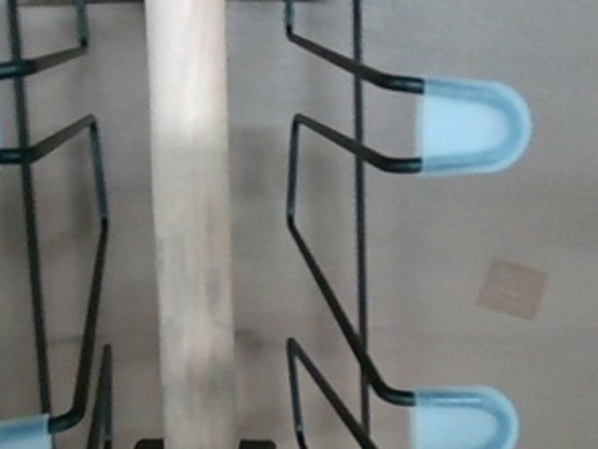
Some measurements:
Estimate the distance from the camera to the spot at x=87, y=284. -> About 13.1 in
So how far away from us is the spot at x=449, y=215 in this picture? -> About 14.1 in
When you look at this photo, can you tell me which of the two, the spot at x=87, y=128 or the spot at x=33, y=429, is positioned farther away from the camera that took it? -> The spot at x=87, y=128
